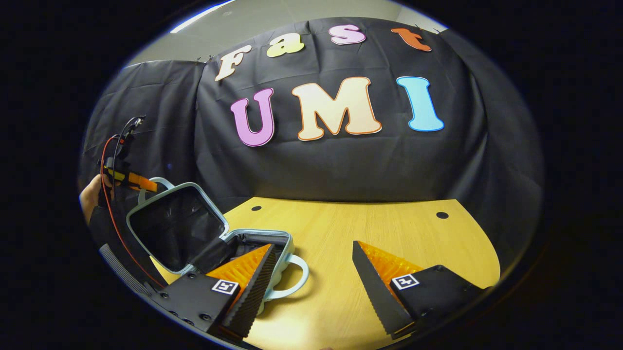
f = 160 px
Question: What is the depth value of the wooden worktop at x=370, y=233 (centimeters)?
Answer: Approximately 47.4 cm.

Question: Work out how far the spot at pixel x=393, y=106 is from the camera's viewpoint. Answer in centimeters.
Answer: It's roughly 54.4 cm from the lens.

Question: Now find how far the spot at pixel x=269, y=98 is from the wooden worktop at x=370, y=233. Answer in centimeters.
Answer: Close to 79.0 cm.

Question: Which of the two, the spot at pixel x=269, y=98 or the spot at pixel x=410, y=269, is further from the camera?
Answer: Farther: the spot at pixel x=269, y=98

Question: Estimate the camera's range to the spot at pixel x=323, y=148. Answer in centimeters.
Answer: 67.1 cm.

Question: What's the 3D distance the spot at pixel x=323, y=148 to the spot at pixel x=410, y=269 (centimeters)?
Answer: Looks like 63.3 cm.

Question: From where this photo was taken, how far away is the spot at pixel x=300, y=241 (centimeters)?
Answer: It's 47.2 cm away.

